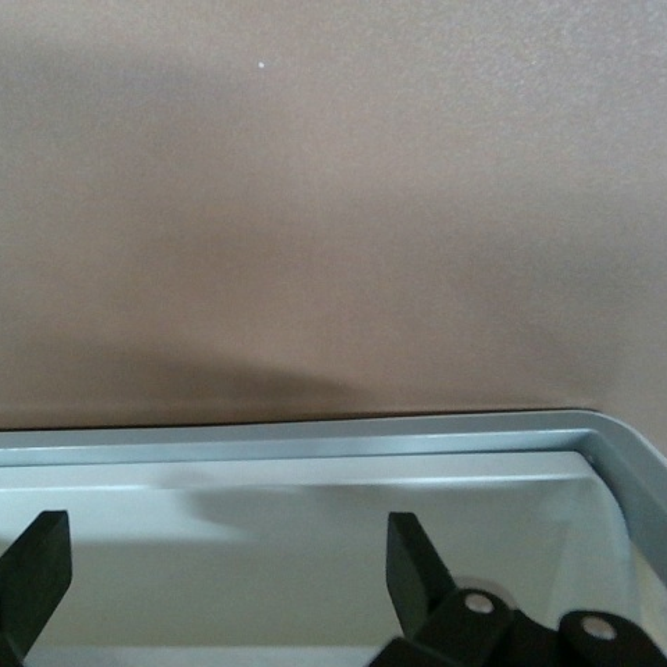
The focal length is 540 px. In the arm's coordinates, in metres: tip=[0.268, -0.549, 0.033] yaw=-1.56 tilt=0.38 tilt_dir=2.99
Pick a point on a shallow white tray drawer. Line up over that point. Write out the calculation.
Shallow white tray drawer: at (229, 441)
Where the gripper would land: (235, 503)
Error right in the picture ≈ -0.003 m
Error up in the picture ≈ 0.016 m
Picture right, in the arm's axes = (cos(yaw), sin(yaw)) = (cos(-1.56), sin(-1.56)) = (0.011, -1.000)
Picture up, in the arm's axes = (-sin(yaw), cos(yaw)) = (1.000, 0.011)
Move = error right × picture right + error up × picture up = -0.003 × (0.011, -1.000) + 0.016 × (1.000, 0.011) = (0.016, 0.003) m
Target = tip + move = (0.268, -0.549) + (0.016, 0.003) = (0.284, -0.546) m
Distance to move = √(0.016² + 0.003²) = 0.016 m
Already lined up (within 0.02 m)? 0.016 < 0.02, so yes
